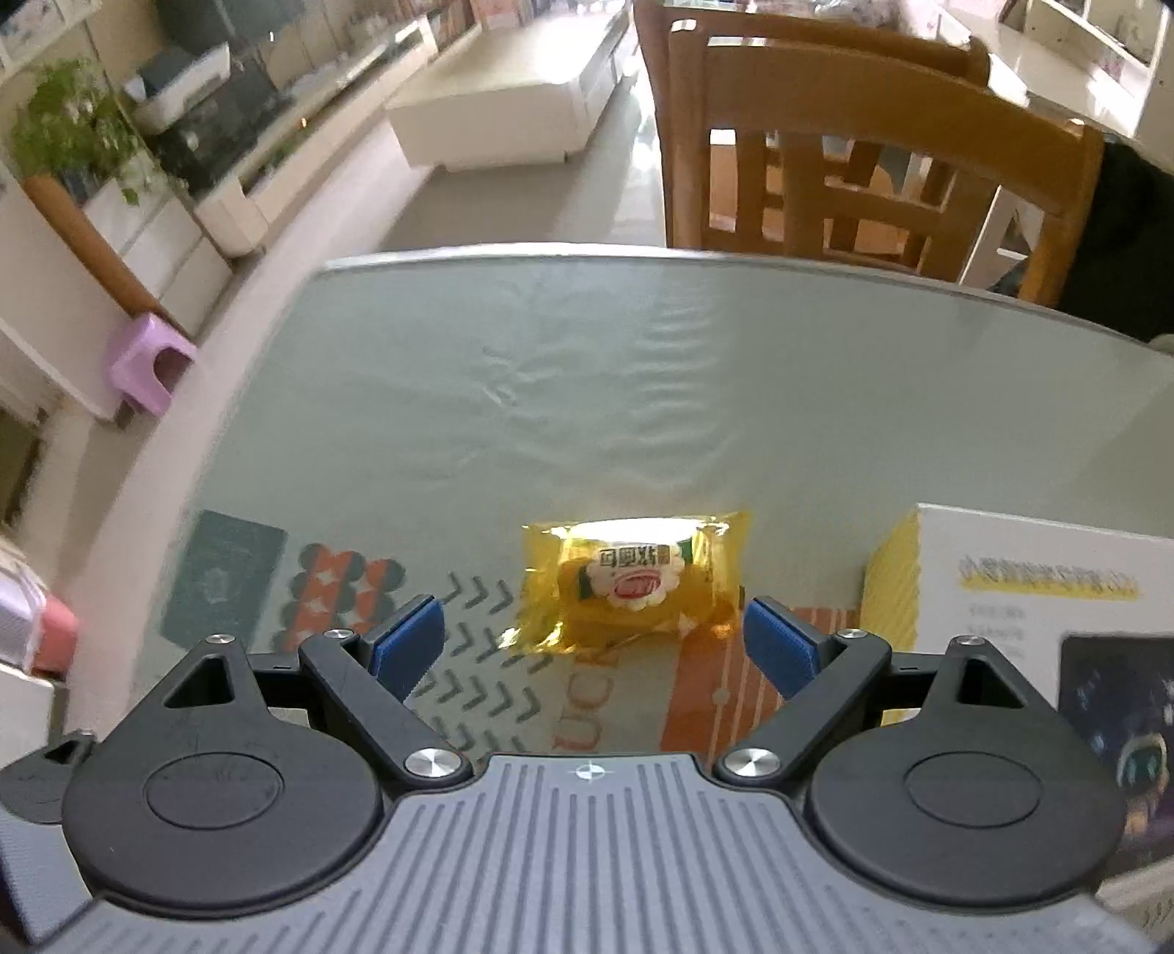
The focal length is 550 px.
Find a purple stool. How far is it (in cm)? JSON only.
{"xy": [148, 336], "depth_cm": 141.6}
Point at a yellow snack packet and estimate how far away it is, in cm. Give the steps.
Location: (601, 584)
Endpoints: (521, 589), (740, 576)
Size in pixels = √((740 − 521)² + (589 − 576)²) = 219 px
Actual size ≈ 9.8 cm
Distance from the camera = focal length × actual size ÷ size in pixels = 550 × 9.8 ÷ 219 = 24.6 cm
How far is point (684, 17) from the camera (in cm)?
42.2
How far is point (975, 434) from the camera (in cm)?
26.8
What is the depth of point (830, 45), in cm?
37.9
